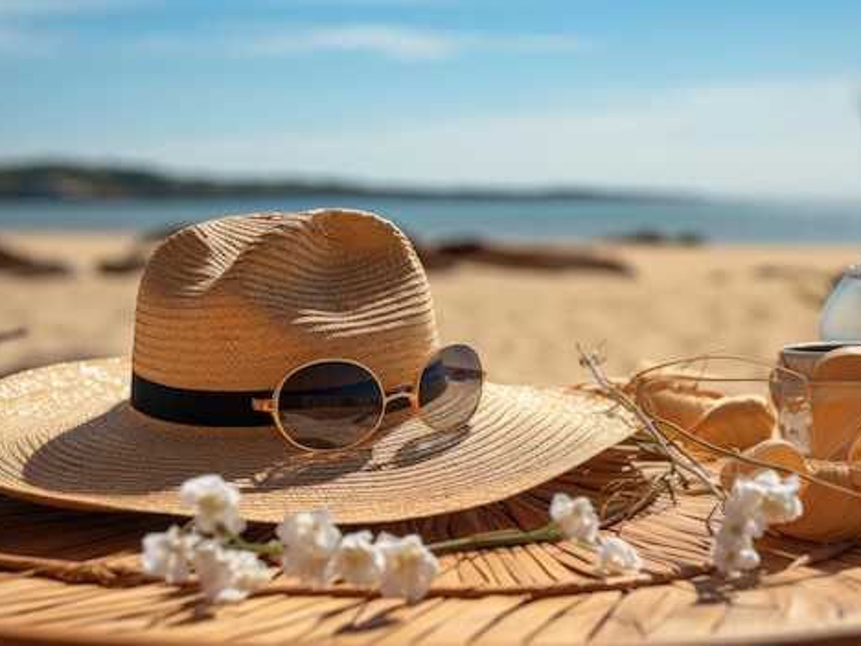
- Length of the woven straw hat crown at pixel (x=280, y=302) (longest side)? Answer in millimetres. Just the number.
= 174
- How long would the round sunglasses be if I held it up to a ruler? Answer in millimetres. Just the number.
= 131
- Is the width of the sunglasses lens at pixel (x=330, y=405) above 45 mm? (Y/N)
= Y.
